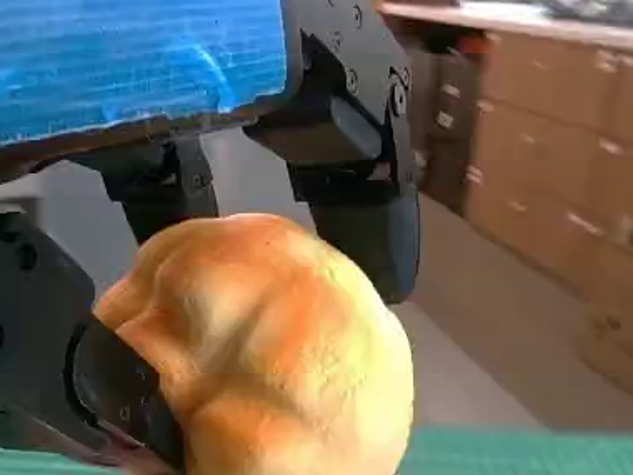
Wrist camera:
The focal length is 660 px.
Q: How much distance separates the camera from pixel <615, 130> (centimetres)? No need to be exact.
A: Around 204 cm.
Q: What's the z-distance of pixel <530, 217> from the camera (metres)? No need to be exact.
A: Around 2.41 m.
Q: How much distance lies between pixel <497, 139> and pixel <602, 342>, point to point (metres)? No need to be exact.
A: Around 0.99 m.
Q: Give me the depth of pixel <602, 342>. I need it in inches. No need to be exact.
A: Around 72 in.
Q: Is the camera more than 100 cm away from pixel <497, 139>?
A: Yes.
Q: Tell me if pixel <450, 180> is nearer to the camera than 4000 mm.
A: Yes.
